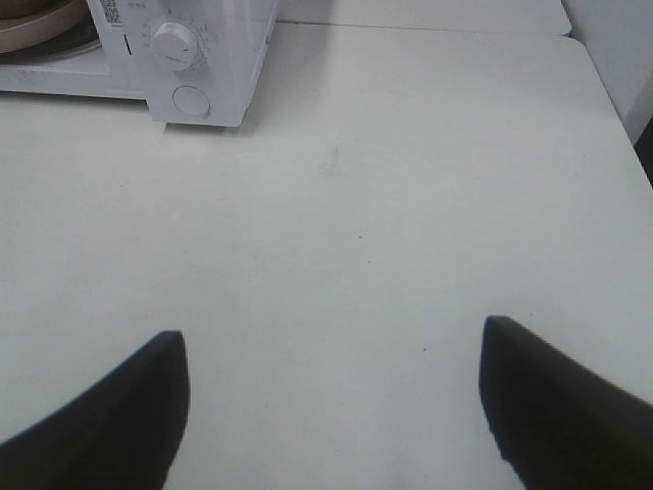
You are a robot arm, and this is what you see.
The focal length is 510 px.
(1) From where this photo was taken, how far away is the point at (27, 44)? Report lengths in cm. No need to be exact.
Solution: Close to 53 cm.
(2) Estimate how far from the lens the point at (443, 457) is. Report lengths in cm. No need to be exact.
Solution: Close to 33 cm.
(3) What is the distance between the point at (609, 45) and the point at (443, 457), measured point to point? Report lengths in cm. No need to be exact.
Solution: Approximately 50 cm.
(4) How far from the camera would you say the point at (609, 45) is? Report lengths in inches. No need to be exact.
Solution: Maybe 23 in.
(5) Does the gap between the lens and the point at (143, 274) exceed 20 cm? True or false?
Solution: True.
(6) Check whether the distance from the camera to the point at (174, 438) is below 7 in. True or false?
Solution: True.
